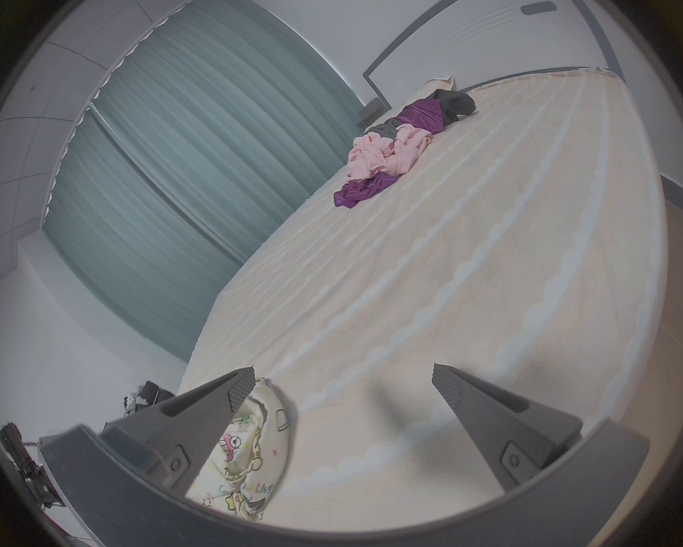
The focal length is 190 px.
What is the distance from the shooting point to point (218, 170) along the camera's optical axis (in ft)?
4.088

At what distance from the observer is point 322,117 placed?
1.335 m

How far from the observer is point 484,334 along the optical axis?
11.5 cm

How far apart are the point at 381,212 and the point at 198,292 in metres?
1.965

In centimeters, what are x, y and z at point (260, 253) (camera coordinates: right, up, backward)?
(-49.3, 12.2, -109.5)

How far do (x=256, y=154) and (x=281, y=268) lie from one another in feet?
4.238

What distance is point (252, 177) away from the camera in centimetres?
135.8

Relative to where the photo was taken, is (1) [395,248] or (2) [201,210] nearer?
(1) [395,248]

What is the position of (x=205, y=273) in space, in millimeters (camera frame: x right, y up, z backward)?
(-1284, 6, -1551)

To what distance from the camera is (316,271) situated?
0.374m

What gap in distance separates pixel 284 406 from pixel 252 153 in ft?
5.542

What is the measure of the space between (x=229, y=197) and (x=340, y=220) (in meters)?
1.369

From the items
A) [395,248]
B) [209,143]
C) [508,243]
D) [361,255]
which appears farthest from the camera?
[209,143]

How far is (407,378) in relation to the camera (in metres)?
0.134

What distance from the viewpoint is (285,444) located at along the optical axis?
0.149m

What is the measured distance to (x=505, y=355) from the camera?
0.096 m

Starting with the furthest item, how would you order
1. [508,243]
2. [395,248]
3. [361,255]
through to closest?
[361,255], [395,248], [508,243]

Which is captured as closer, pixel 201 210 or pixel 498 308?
pixel 498 308

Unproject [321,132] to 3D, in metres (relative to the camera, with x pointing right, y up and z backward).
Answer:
(-0.163, 1.195, -1.390)

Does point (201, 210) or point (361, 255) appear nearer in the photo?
point (361, 255)

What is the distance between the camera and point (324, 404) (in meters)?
0.163

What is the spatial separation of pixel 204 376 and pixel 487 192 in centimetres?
76.2

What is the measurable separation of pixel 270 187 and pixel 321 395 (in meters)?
1.620
